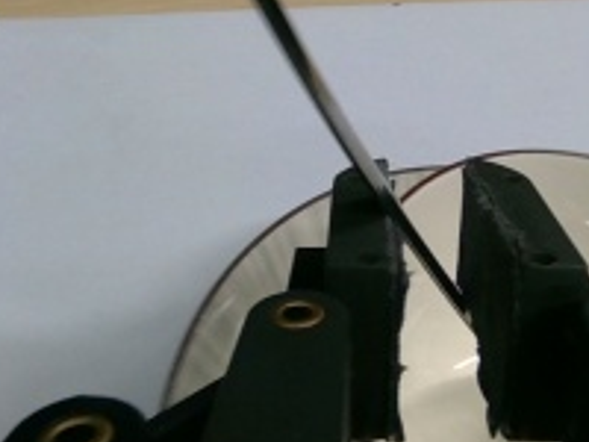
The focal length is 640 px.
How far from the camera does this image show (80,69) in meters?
0.28

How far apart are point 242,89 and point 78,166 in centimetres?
7.6

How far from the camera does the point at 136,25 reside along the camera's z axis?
0.30m

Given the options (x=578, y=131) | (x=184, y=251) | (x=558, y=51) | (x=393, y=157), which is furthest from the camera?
(x=558, y=51)

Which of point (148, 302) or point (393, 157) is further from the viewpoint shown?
point (393, 157)

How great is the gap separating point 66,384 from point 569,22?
0.32 m

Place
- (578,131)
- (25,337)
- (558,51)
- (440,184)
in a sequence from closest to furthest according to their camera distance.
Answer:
(440,184) < (25,337) < (578,131) < (558,51)

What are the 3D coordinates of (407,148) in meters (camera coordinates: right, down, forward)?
(0.048, -0.031, 0.266)

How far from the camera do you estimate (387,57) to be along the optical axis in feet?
1.00

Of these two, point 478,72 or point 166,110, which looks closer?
point 166,110

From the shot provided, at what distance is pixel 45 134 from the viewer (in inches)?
9.80

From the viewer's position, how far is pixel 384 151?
263 millimetres

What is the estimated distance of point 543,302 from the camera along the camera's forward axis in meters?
0.07

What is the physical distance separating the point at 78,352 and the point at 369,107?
0.15 metres

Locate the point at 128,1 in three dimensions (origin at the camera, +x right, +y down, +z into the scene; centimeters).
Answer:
(-8.8, -11.8, 34.7)

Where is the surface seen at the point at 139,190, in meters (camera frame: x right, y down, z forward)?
(-0.054, -0.011, 0.236)

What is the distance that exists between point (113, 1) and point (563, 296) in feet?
1.07

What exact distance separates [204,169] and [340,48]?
0.10 meters

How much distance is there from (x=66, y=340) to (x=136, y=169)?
71 mm

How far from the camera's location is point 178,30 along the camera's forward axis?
11.79 inches

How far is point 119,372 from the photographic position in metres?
0.19

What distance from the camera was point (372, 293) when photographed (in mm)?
78

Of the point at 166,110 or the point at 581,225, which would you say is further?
the point at 166,110
